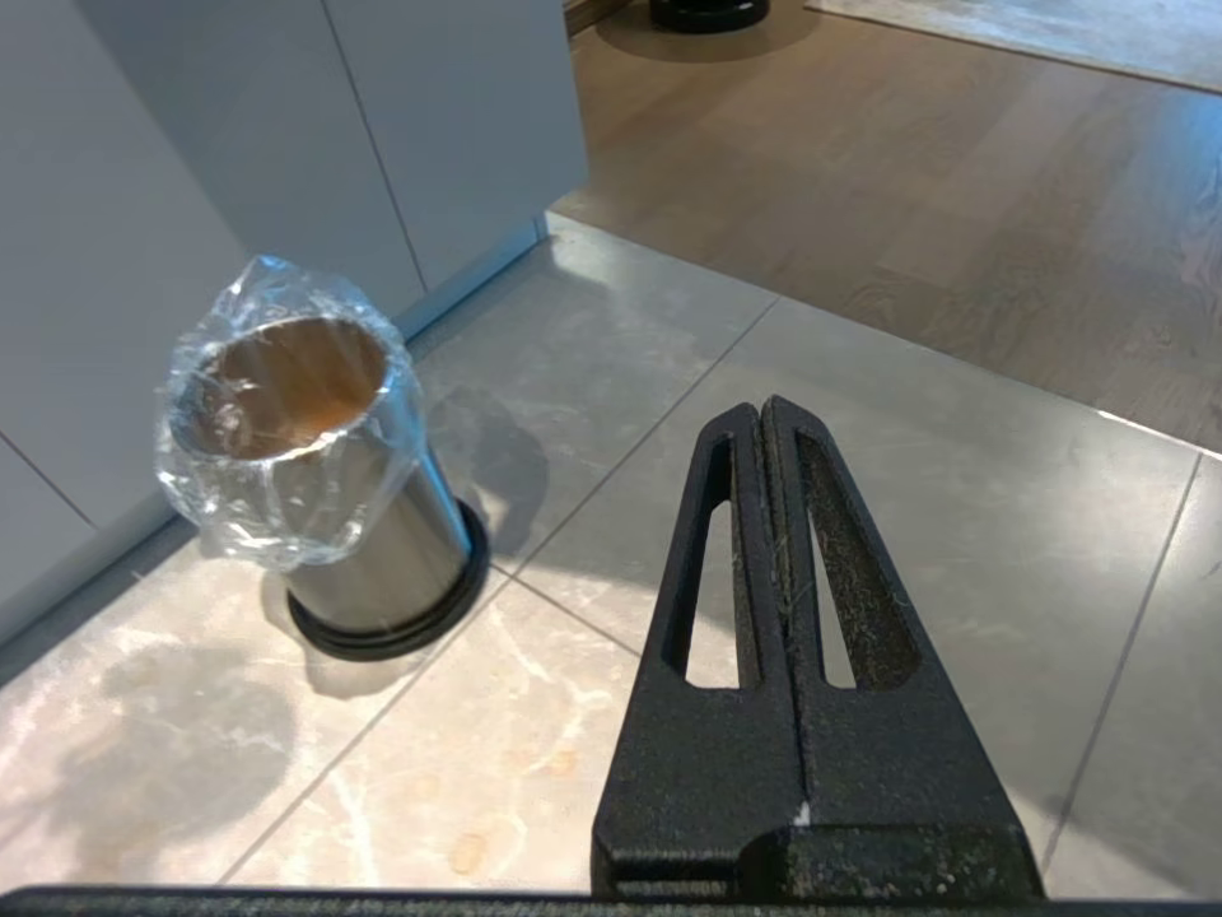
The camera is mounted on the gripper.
I'm curious how wide the trash bin at pixel (x=299, y=473) is. A rough figure will do.
Answer: 21 cm
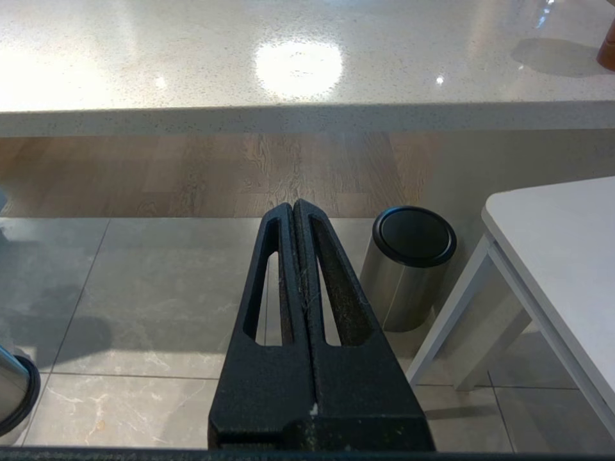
I'm curious how wide the black lid is. A rough figure will do.
Answer: 20 cm
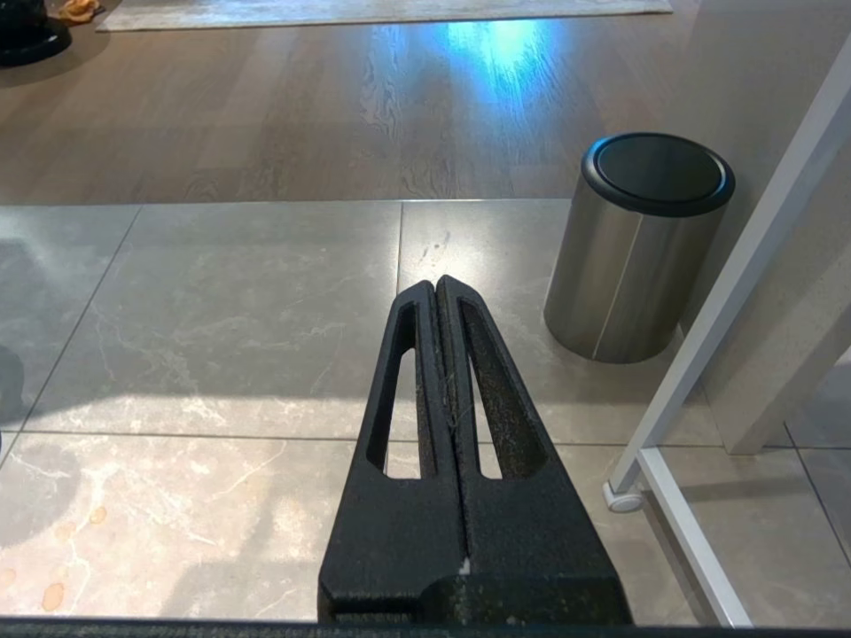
I'm curious how wide the trash can at pixel (x=658, y=182) is. A rough figure will do.
Answer: 20 cm
